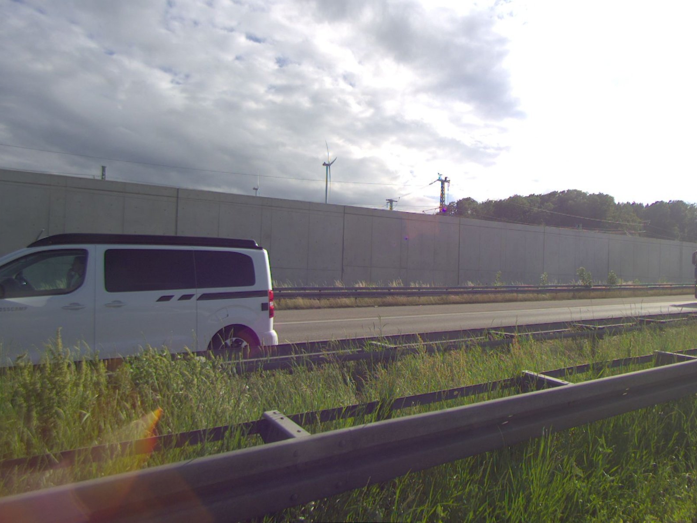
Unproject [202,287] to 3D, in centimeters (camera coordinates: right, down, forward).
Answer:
(-207, 36, 619)

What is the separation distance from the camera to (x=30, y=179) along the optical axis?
20.1 meters

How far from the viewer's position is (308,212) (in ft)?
87.4

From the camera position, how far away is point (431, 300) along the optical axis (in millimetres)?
23040

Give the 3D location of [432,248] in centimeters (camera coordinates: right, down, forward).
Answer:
(620, -89, 3139)

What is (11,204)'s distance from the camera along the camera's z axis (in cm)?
1974

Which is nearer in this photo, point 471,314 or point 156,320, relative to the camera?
point 156,320

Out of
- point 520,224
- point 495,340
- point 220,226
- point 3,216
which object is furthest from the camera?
point 520,224

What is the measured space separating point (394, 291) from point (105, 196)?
49.4 feet

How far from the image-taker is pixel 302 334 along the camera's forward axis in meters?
6.82

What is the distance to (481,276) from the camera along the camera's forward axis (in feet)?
111

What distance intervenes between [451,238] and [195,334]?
28218 mm

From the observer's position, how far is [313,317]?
688 centimetres

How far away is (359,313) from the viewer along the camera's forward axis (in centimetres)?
730

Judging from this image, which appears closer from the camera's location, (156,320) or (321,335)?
(156,320)

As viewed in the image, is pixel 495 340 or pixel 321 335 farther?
pixel 321 335

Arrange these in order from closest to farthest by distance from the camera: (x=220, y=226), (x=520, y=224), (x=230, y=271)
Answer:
1. (x=230, y=271)
2. (x=220, y=226)
3. (x=520, y=224)

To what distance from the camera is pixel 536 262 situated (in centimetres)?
3713

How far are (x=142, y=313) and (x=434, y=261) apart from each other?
89.8 feet

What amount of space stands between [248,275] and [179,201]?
18494 mm

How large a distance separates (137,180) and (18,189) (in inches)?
190

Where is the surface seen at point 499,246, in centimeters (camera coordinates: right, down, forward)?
(1243, -116, 3488)

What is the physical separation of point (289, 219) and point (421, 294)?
354 inches
